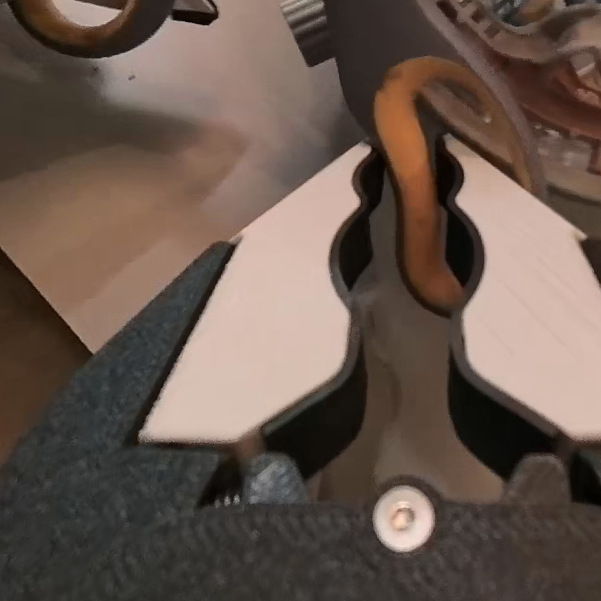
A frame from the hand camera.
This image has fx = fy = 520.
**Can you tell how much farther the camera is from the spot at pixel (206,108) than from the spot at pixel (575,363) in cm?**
~11.7cm

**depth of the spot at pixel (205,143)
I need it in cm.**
~18.3cm

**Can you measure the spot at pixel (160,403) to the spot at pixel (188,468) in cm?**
~1.1cm

